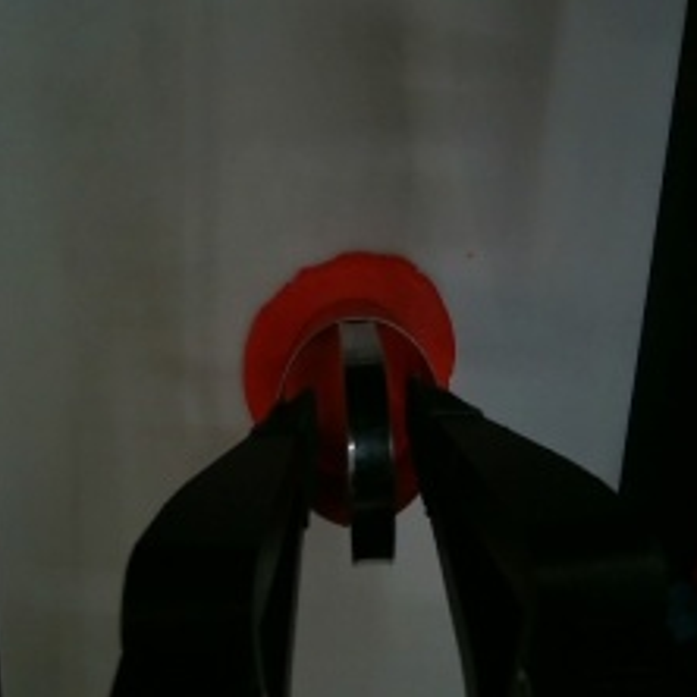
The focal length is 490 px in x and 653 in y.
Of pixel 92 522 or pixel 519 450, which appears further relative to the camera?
pixel 92 522

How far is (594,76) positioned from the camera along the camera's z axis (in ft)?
0.650

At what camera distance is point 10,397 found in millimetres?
199

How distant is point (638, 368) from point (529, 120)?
3.68 inches

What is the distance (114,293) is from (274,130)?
82 millimetres

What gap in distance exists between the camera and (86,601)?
8.36 inches

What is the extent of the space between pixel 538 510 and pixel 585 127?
0.163 m

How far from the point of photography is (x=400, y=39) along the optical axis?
190mm

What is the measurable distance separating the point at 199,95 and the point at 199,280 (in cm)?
5.4

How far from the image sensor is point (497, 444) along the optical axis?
10.1 cm

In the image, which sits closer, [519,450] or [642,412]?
[519,450]

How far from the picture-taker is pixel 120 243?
0.194 metres

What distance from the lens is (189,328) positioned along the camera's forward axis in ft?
0.656

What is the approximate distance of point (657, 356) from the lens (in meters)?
0.215

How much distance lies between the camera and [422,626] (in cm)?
22.8

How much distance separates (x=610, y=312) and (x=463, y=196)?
7.4 centimetres

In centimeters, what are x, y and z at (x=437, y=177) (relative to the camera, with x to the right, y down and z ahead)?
(3.6, -5.2, 19.9)

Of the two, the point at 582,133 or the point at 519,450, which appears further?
the point at 582,133

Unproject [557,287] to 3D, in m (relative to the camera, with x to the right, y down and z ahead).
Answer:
(0.087, -0.019, 0.208)

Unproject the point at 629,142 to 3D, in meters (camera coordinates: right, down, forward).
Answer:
(0.114, -0.063, 0.202)

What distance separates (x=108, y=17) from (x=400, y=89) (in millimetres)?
113
